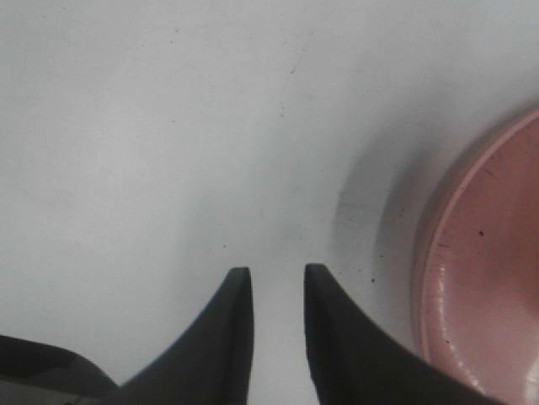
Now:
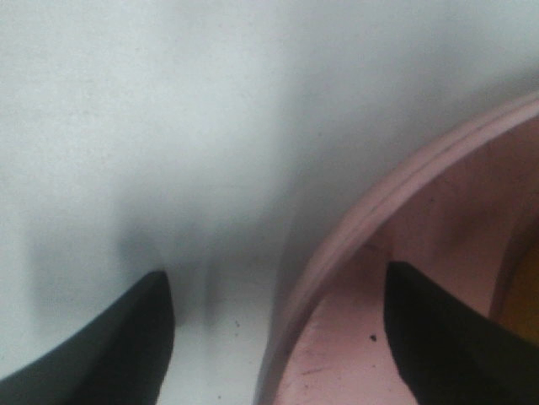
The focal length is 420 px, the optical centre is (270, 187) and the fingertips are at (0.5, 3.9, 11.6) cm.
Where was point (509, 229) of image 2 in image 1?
out of view
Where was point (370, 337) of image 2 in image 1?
[479, 232]
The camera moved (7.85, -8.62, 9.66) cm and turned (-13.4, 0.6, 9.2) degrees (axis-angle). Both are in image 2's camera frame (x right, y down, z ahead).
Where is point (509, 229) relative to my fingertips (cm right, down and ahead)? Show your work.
Match in image 1: out of view, so can't triangulate
Depth by eye ≈ 12.2 cm
Right of the camera = (x - centre x) · depth / focal length = (509 - 270) · 12.2 / 420 = 6.9 cm
Down from the camera = (y - centre y) · depth / focal length = (229 - 187) · 12.2 / 420 = 1.2 cm
From the fingertips = (right, down, depth) - fingertips = (6.9, 1.2, 12.2) - (0.5, 3.9, 11.6) = (6.4, -2.7, 0.6) cm
Between the fingers? no
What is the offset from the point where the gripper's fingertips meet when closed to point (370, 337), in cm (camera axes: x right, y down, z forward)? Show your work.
Match in image 1: (479, 232)
Lens distortion: small
Corrected for the turn = (479, 232) rotated by (13.4, -0.6, -9.2) degrees = (473, 100)
Shift in y = 100 - 337 = -237 px
Pixels from centre = 100 - 187 = -87 px
Depth = (focal length · move down - pixels from centre · move ahead) / shift = (420 · (-8.62) - (-87) · 9.66) / (-237) = (-3620.4 - (-840.42)) / (-237) = -2779.98 / (-237) = 11.7 cm
Right of the camera = (x - centre x) · depth / focal length = (370 - 270) · 11.7 / 420 = 2.8 cm
Down from the camera = (y - centre y) · depth / focal length = (337 - 187) · 11.7 / 420 = 4.2 cm
From the fingertips = (right, down, depth) - fingertips = (2.8, 4.2, 11.7) - (0.5, 3.9, 11.6) = (2.3, 0.3, 0.1) cm
Between the fingers? maybe
